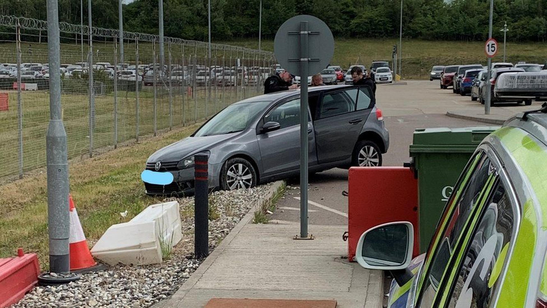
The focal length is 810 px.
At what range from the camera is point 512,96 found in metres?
2.96

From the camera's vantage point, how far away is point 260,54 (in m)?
44.9

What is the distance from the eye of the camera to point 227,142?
1225 centimetres

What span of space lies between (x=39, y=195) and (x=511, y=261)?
11661 mm

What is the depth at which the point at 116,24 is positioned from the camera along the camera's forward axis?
7156 centimetres

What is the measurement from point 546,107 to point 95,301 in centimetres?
496

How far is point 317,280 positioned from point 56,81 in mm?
2827

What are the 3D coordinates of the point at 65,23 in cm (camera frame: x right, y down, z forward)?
(-406, -256, 1590)

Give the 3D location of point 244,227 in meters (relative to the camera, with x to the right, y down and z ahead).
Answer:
(-0.33, 0.86, 9.45)

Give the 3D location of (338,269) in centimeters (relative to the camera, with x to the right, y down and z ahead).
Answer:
(59, 105, 738)

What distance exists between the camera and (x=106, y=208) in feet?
36.1

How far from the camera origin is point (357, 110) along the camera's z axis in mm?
13695

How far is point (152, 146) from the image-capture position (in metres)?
19.7

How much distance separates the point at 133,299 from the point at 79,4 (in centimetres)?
7342

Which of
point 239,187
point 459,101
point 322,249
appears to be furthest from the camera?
point 459,101

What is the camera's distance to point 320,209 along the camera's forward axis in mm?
11094

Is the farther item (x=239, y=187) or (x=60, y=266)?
(x=239, y=187)

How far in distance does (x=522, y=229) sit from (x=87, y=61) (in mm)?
16799

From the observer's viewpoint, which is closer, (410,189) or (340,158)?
(410,189)

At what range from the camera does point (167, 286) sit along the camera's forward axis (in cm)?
704

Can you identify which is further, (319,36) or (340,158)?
(340,158)

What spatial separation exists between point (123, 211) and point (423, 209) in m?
4.93

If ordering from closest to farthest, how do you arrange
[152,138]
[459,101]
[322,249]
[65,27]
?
1. [322,249]
2. [65,27]
3. [152,138]
4. [459,101]
